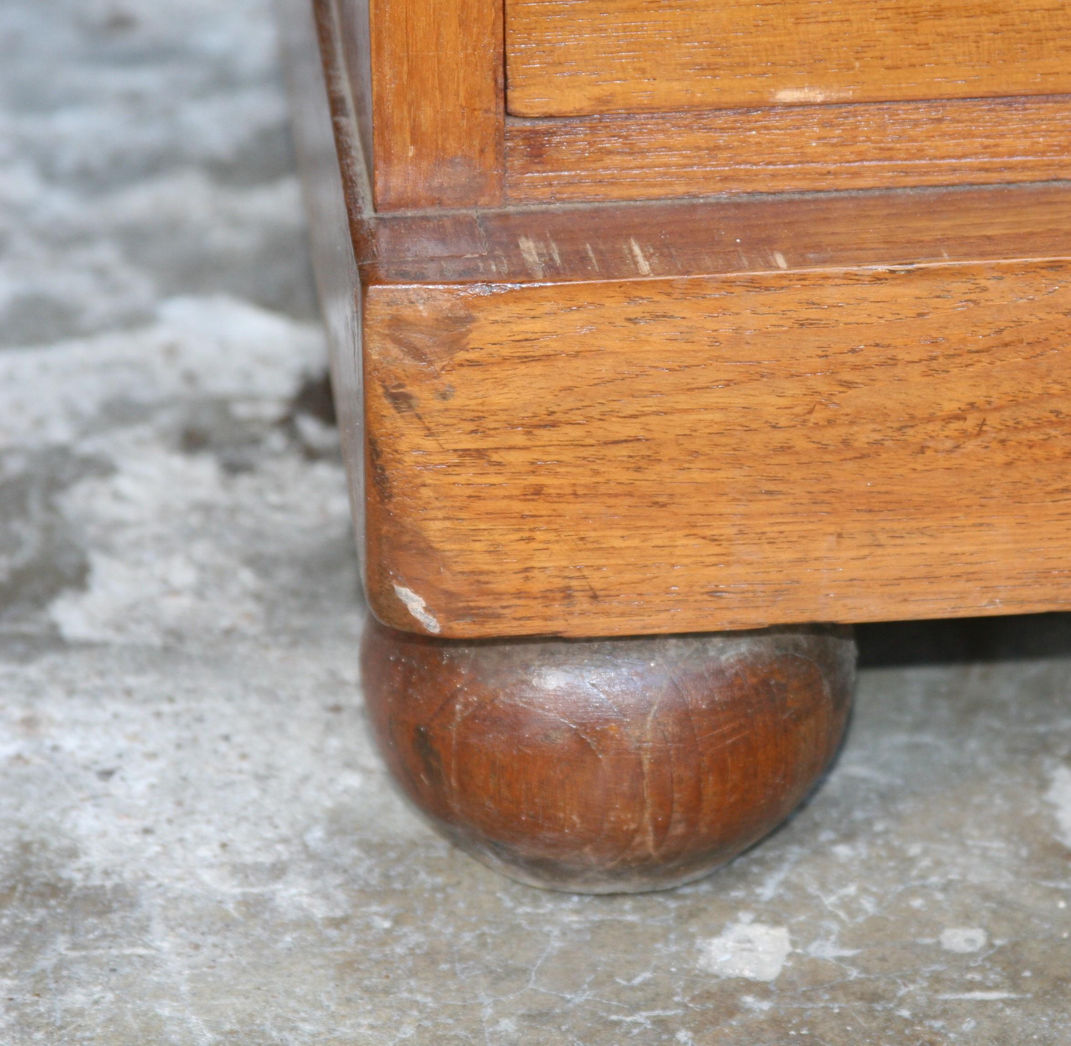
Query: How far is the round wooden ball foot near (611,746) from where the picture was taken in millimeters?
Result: From the viewpoint of this photo, the round wooden ball foot near (611,746) is 469 millimeters away.
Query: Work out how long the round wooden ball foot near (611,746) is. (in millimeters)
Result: The overall length of the round wooden ball foot near (611,746) works out to 98 millimeters.
